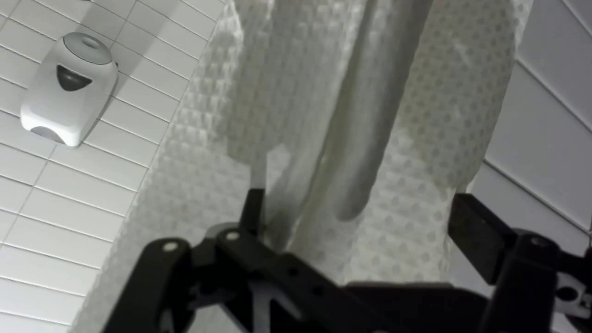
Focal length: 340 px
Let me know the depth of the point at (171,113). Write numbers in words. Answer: One hundred five centimetres.
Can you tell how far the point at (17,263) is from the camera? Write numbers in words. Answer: Eighty-seven centimetres.
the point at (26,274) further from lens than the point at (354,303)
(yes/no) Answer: Yes.
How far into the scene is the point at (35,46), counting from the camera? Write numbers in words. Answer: Eighty-nine centimetres.
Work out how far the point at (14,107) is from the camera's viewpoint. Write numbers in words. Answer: Eighty-eight centimetres.
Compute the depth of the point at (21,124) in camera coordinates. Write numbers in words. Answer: Eighty-eight centimetres.
